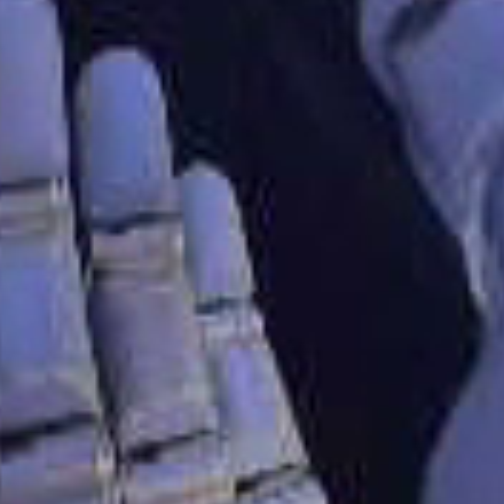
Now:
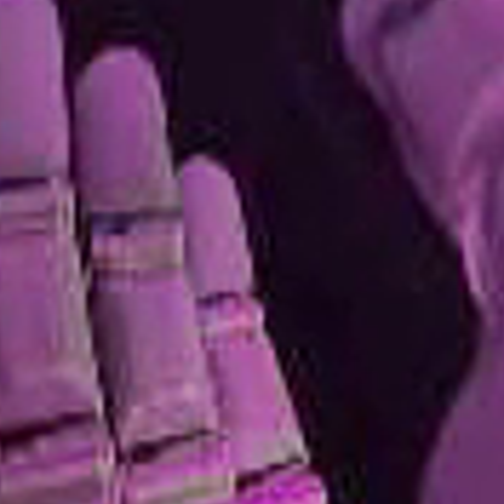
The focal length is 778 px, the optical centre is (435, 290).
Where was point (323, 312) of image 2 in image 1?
[312, 267]
